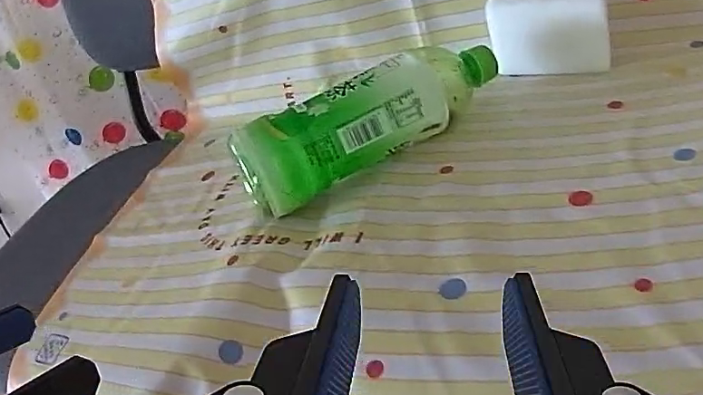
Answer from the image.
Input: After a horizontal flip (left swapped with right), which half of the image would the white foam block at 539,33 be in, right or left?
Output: Left
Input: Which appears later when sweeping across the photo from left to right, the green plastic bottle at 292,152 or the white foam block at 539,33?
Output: The white foam block
